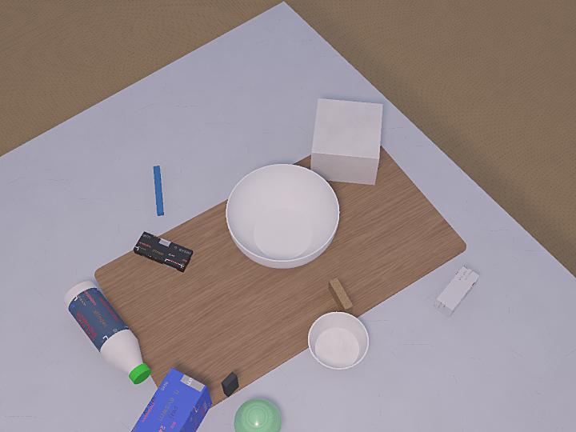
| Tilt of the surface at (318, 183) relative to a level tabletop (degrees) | 82 |
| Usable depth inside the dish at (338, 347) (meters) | 0.034 |
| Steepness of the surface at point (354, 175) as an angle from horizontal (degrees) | 90 |
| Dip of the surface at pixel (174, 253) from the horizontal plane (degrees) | 0 |
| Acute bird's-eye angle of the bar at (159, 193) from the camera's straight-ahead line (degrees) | 9 |
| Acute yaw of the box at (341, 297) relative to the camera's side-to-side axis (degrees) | 64 |
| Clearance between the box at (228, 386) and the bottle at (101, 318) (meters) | 0.107 |
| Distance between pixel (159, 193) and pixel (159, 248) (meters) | 0.111 |
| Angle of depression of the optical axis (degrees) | 60 |
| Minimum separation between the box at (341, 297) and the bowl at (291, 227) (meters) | 0.040 |
